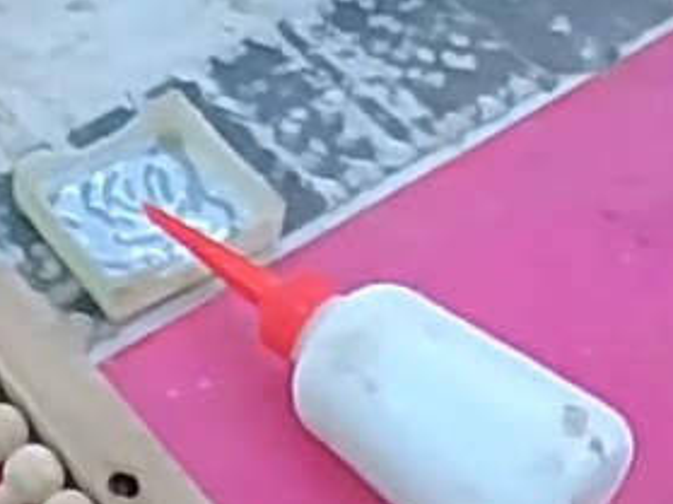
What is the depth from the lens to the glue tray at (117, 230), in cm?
54.8
